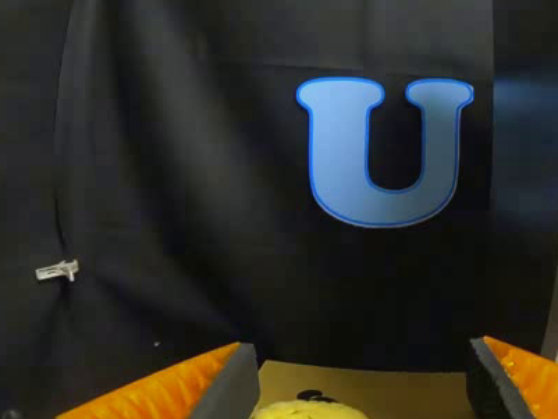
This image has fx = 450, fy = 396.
Let me know the depth of the cabinet seen at (530, 91).
1) 15.1 inches 2) 29.7 inches
1) 15.1 inches
i need the depth for point (319, 298)
1) 34.2 inches 2) 15.8 inches
1) 34.2 inches
Who's farther from the camera here, point (521, 149) or point (311, 35)?
1) point (521, 149) 2) point (311, 35)
2) point (311, 35)
In this photo, does point (351, 54) lie less than 10 inches from the point the shot was taken from?
1) Yes 2) No
2) No
